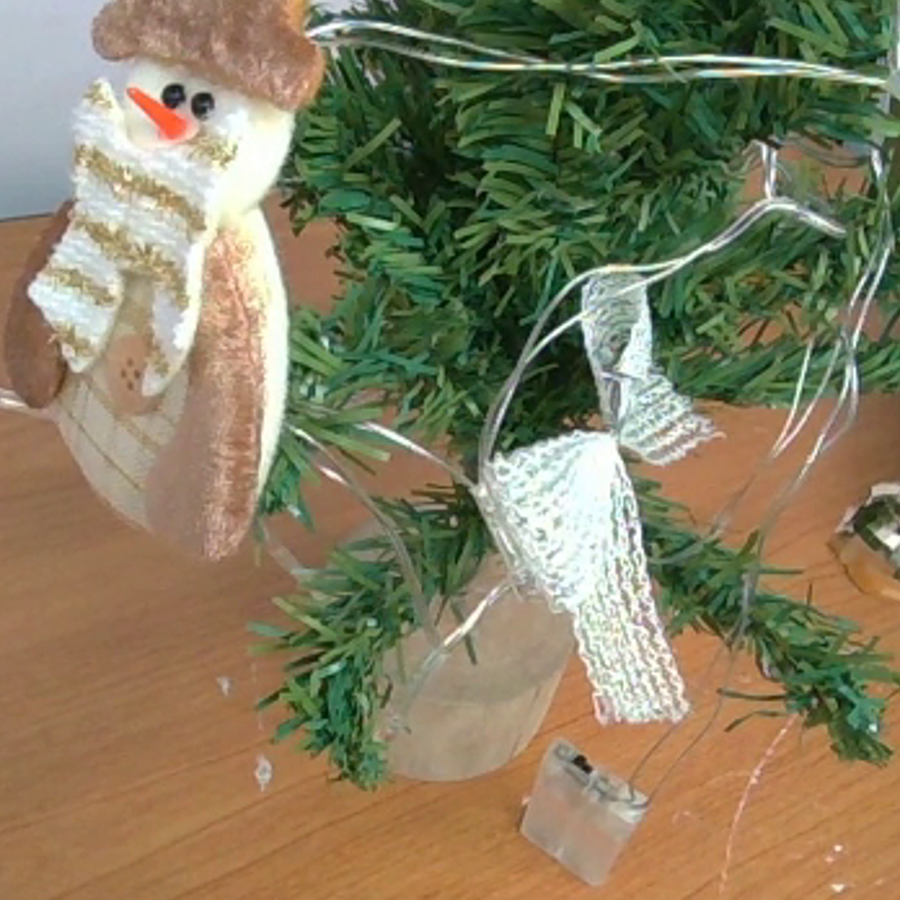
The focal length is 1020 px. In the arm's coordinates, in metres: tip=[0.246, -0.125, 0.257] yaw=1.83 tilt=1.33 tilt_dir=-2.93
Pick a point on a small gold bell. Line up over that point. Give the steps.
Small gold bell: at (896, 544)
Where the gripper would land: below the image
Error right in the image ≈ 0.157 m
Error up in the image ≈ 0.155 m
Image right, in the arm's axes = (cos(yaw), sin(yaw)) = (cos(1.83), sin(1.83)) = (-0.256, 0.967)
Image up, in the arm's axes = (-sin(yaw), cos(yaw)) = (-0.967, -0.256)
Move = error right × image right + error up × image up = 0.157 × (-0.256, 0.967) + 0.155 × (-0.967, -0.256) = (-0.190, 0.112) m
New position = tip + move = (0.246, -0.125) + (-0.190, 0.112) = (0.056, -0.013) m
Distance to move = √((-0.190)² + 0.112²) = 0.221 m
Already lined up (within 0.02 m)? 0.221 ≥ 0.02, so no
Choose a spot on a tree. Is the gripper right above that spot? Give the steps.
Tree: at (464, 179)
Where the gripper would land: below the image
Error right in the image ≈ 0.006 m
Error up in the image ≈ 0.145 m
Image right, in the arm's axes = (cos(yaw), sin(yaw)) = (cos(1.83), sin(1.83)) = (-0.256, 0.967)
Image up, in the arm's axes = (-sin(yaw), cos(yaw)) = (-0.967, -0.256)
Move = error right × image right + error up × image up = 0.006 × (-0.256, 0.967) + 0.145 × (-0.967, -0.256) = (-0.142, -0.031) m
New position = tip + move = (0.246, -0.125) + (-0.142, -0.031) = (0.104, -0.156) m
Distance to move = √((-0.142)² + (-0.031)²) = 0.145 m
Lined up (within 0.02 m)? 0.145 ≥ 0.02, so no
